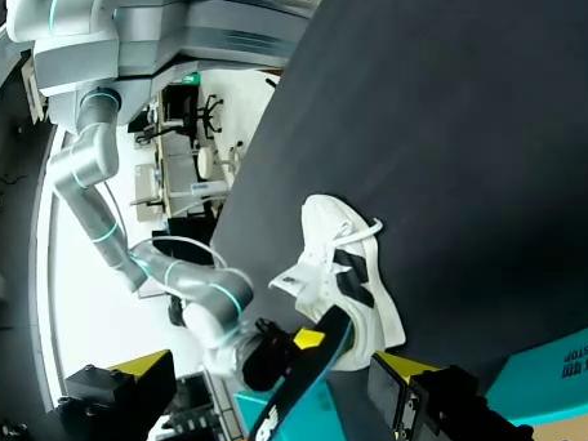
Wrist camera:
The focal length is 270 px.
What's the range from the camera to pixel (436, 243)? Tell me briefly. Pixel (436, 243) is at a depth of 315 mm.
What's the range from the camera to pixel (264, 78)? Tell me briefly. Pixel (264, 78) is at a depth of 2229 mm.
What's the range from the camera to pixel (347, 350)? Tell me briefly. Pixel (347, 350) is at a depth of 341 mm.
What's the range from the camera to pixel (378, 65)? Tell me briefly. Pixel (378, 65) is at a depth of 356 mm.
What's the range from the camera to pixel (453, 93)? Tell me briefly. Pixel (453, 93) is at a depth of 267 mm.
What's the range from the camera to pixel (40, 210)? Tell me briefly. Pixel (40, 210) is at a depth of 2410 mm.
